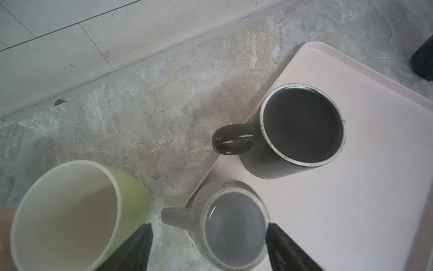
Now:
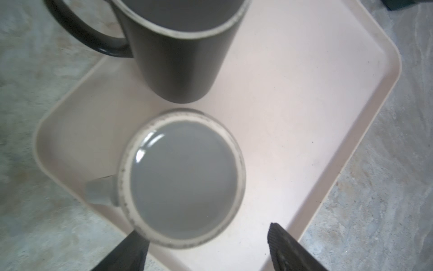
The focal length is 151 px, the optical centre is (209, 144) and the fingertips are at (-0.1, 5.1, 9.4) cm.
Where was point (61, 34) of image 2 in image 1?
[189, 141]
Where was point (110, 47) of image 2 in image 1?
[230, 149]
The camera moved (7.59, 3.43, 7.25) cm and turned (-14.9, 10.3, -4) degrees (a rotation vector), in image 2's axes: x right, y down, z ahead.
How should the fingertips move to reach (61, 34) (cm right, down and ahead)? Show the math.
In image 1: (189, 141)
Lens distortion: small
Corrected for the turn = (189, 141) rotated by (14.9, -10.3, 4) degrees = (160, 97)
Parallax in x = 160 - 61 = 99 px
Pixels from centre = 160 - 209 = -49 px
Depth = (focal length · move right - pixels from centre · move ahead) / parallax = (151 · 7.59 - (-49) · 7.25) / 99 = (1146.09 - (-355.25)) / 99 = 1501.34 / 99 = 15.2 cm
Right of the camera ≈ -14.9 cm
Down from the camera ≈ -10.4 cm
Offset = (right, down, depth) - fingertips = (-14.9, -10.4, 15.2) - (-0.1, 5.1, 9.4) = (-14.8, -15.5, 5.8) cm
Would closing now pinch that exact spot? no
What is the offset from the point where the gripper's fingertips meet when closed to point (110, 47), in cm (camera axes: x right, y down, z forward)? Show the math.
In image 1: (230, 149)
Lens distortion: small
Corrected for the turn = (230, 149) rotated by (14.9, -10.3, 4) degrees = (204, 110)
Parallax in x = 204 - 110 = 94 px
Pixels from centre = 204 - 209 = -5 px
Depth = (focal length · move right - pixels from centre · move ahead) / parallax = (151 · 7.59 - (-5) · 7.25) / 94 = (1146.09 - (-36.25)) / 94 = 1182.34 / 94 = 12.6 cm
Right of the camera ≈ -8.2 cm
Down from the camera ≈ -7.5 cm
Offset = (right, down, depth) - fingertips = (-8.2, -7.5, 12.6) - (-0.1, 5.1, 9.4) = (-8.1, -12.6, 3.2) cm
Would closing now pinch that exact spot? no
